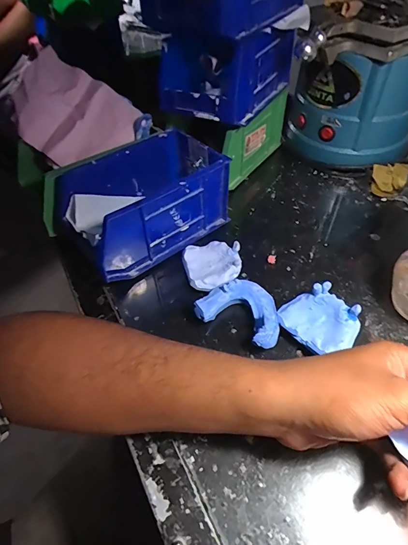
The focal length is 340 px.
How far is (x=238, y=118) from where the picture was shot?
1.257 ft

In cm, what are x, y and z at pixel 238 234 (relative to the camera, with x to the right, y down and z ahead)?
(4.1, -4.5, 41.1)

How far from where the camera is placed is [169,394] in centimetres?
22.3

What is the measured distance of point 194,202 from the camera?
0.37 meters

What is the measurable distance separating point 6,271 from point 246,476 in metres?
1.39

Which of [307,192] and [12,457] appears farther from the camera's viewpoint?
[12,457]

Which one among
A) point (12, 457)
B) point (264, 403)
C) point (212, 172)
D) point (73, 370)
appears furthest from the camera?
point (12, 457)

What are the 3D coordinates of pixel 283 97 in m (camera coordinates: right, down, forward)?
(0.111, -0.244, 0.478)

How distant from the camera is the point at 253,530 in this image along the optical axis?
22.7 cm

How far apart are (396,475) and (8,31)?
47.78 inches

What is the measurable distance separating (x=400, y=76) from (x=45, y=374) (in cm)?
48.0

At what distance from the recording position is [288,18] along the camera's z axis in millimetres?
379

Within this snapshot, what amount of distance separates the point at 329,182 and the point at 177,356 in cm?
35.5

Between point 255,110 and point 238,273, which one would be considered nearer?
point 238,273

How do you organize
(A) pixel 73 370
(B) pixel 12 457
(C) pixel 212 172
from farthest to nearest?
(B) pixel 12 457, (C) pixel 212 172, (A) pixel 73 370

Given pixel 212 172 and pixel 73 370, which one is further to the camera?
pixel 212 172

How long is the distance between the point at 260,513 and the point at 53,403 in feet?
0.53

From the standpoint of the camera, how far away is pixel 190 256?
375 mm

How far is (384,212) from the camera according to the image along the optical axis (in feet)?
1.42

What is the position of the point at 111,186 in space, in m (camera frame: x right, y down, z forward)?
(-0.105, -0.098, 0.390)

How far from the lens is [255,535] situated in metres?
0.23

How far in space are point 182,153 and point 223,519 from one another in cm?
36.2

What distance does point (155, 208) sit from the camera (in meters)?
0.34
